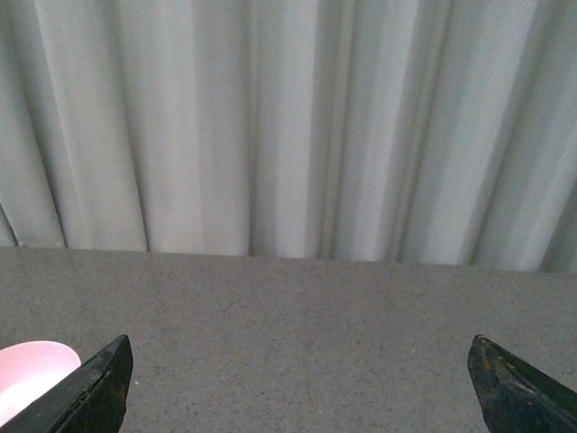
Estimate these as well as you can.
to get to the bowl at (0, 387), which way does the gripper go and how far on each axis
[1] left by 0.28 m, then down by 0.26 m, then forward by 0.22 m
[2] left by 0.28 m, then up by 0.26 m, then forward by 0.22 m
[3] right by 0.28 m, then down by 0.26 m, then forward by 0.22 m
[4] right by 0.28 m, then up by 0.26 m, then forward by 0.22 m
Answer:
1
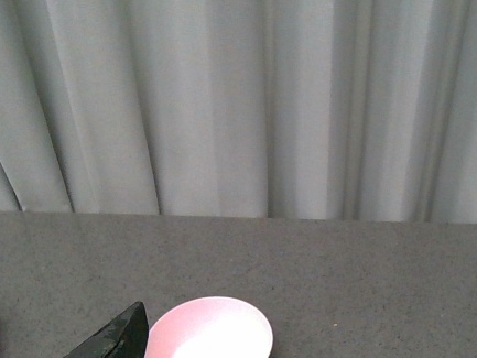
to get to the bowl at (207, 353), which way does the gripper go and how far on each axis
[1] left by 0.09 m, then up by 0.29 m, then forward by 0.25 m
[2] right by 0.09 m, then down by 0.29 m, then forward by 0.25 m
[3] right by 0.09 m, then up by 0.29 m, then forward by 0.25 m
[4] left by 0.09 m, then down by 0.29 m, then forward by 0.25 m
Answer:
4
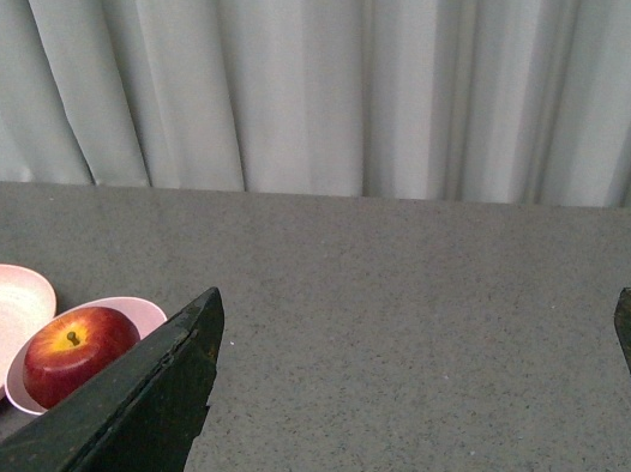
to get to the apple at (80, 342), which way does the gripper go and how far on each axis
[1] left by 0.23 m, then up by 0.20 m, then forward by 0.17 m
[2] right by 0.23 m, then down by 0.20 m, then forward by 0.17 m
[3] left by 0.23 m, then down by 0.20 m, then forward by 0.17 m
[4] right by 0.23 m, then up by 0.20 m, then forward by 0.17 m
Answer:
3
